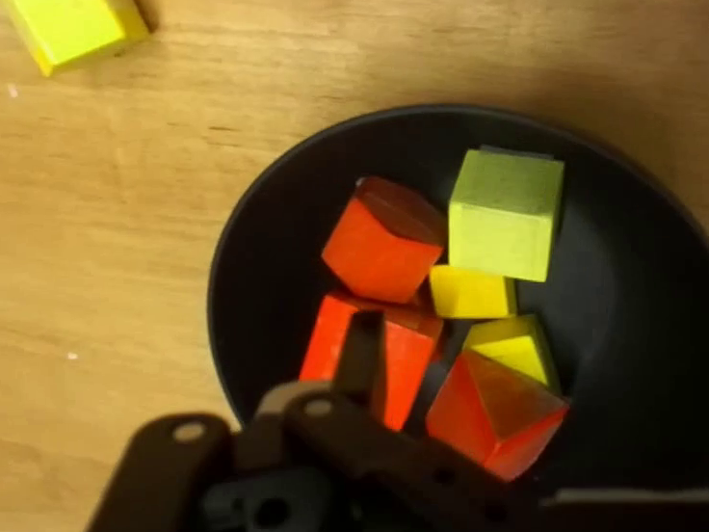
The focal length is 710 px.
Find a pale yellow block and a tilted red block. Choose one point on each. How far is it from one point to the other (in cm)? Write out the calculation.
Pale yellow block: at (507, 218), depth ≈ 21.9 cm
Tilted red block: at (497, 414), depth ≈ 24.1 cm
Difference across the image ≈ 6.5 cm
Depth difference = 24.1 - 21.9 = 2.2 cm
Total distance = √(difference across the image² + depth difference²) = √(6.5² + 2.2²) = 6.9 cm
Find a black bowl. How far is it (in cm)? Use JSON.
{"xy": [666, 313], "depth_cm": 24.2}
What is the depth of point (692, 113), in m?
0.231
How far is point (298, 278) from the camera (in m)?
0.253
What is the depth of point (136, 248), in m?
0.307
